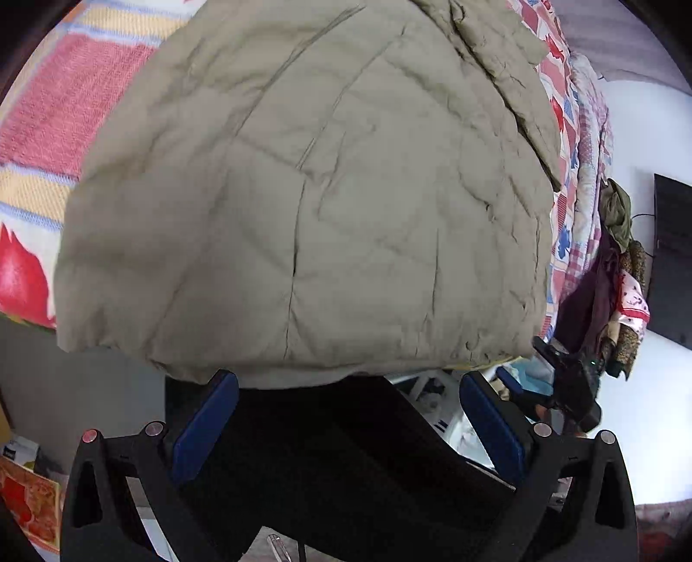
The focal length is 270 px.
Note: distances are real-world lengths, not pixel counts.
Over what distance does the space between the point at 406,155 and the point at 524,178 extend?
25.5cm

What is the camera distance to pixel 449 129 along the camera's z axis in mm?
167

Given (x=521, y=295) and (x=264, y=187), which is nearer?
(x=264, y=187)

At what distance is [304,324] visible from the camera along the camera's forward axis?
12.5 centimetres

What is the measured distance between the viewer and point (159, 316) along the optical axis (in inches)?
3.30

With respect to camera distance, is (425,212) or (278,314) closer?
(278,314)

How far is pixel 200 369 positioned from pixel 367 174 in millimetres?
129

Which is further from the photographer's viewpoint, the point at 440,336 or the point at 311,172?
the point at 440,336

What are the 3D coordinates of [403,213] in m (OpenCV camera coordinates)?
(0.033, -0.050, 0.153)

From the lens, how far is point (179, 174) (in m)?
0.085

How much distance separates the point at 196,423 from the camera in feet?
0.229

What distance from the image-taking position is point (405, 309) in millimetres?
163

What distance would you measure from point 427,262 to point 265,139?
0.405 feet

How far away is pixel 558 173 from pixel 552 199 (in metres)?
0.055

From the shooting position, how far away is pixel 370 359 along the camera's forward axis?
155mm

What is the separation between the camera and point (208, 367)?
102 millimetres

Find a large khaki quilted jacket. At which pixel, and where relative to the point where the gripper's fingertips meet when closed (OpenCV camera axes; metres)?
[329,203], offset (-0.009, -0.080, -0.004)

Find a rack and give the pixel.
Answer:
[623,277]

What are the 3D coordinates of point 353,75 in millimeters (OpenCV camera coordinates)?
(3, -132, 120)
